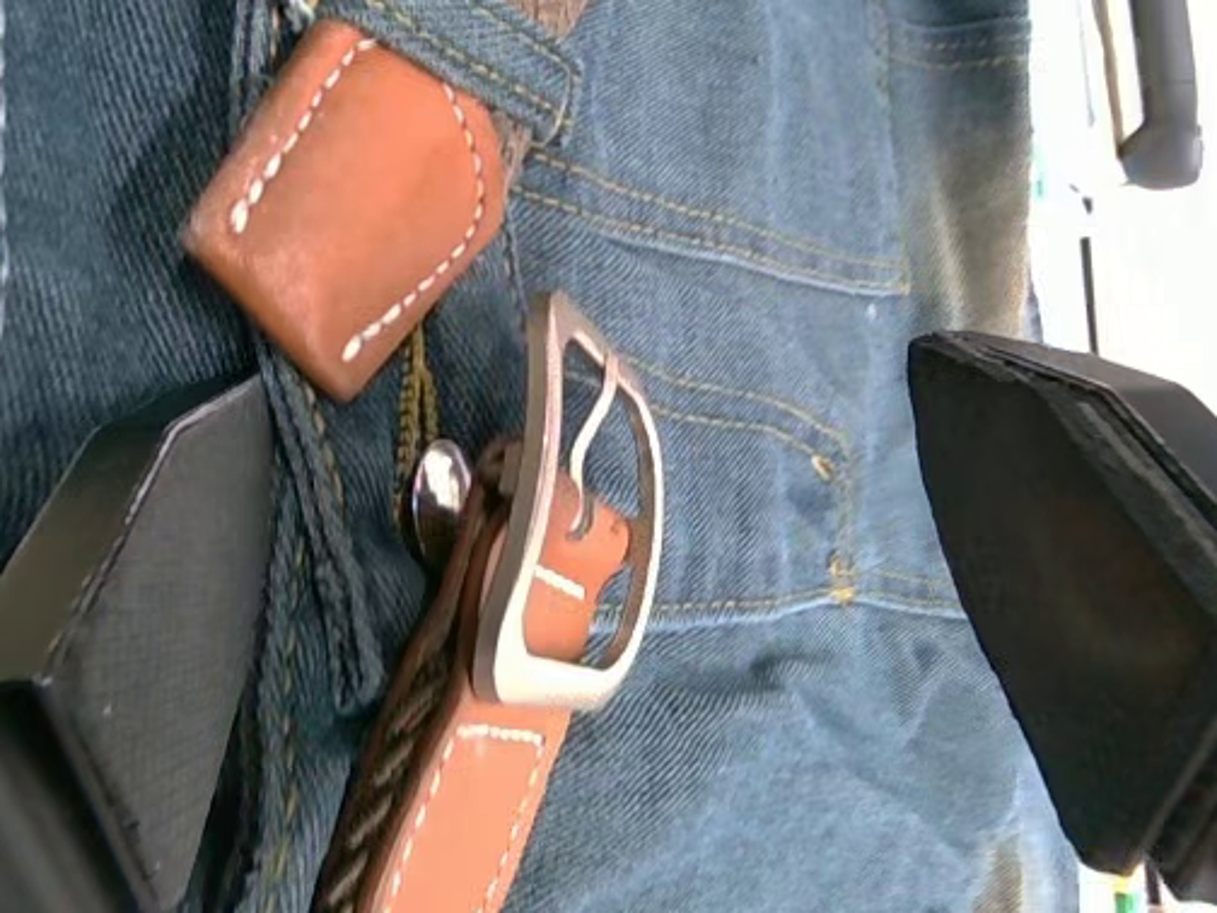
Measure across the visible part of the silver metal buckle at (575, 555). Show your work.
Real span ≈ 4.4 cm
Endpoints: (551, 704), (609, 347)
Apparent span = √((609 - 551)² + (704 - 347)²) = 362 px
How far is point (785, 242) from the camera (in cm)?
20.9
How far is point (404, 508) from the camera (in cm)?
10.7
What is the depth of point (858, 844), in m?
0.204
